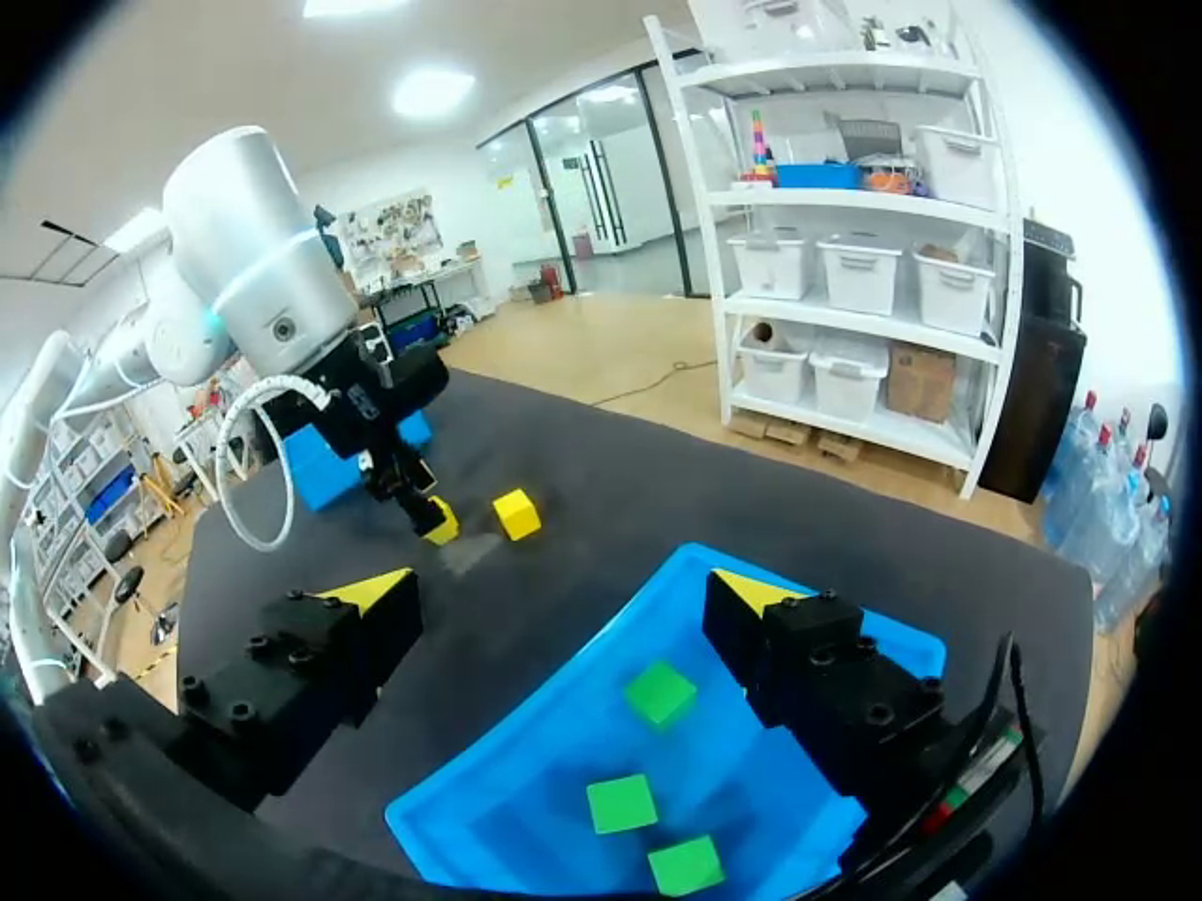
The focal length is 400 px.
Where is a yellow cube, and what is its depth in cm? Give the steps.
Position in the image: (519, 517)
Opposite edges: (508, 494), (528, 534)
Apparent span = sqrt((528 - 508)**2 + (534 - 494)**2) = 45 px
Physical span ~ 4.1 cm
Distance from the camera = focal length * physical span / apparent span = 400 * 4.1 / 45 = 36.4 cm
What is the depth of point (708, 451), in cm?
39.4
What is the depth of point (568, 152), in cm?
317.1
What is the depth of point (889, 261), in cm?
82.6
